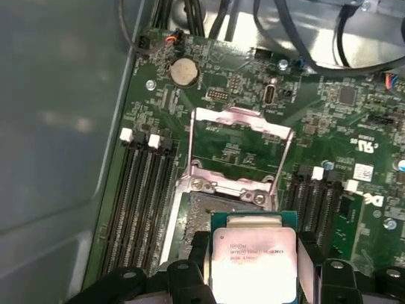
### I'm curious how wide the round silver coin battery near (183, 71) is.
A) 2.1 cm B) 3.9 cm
A

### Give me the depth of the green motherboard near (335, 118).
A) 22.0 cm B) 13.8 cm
A

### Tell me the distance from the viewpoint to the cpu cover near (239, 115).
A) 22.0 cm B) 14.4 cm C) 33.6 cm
A

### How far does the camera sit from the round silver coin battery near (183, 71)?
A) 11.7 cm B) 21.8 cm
B

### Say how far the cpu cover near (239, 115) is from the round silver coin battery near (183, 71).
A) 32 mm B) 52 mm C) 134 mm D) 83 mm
B

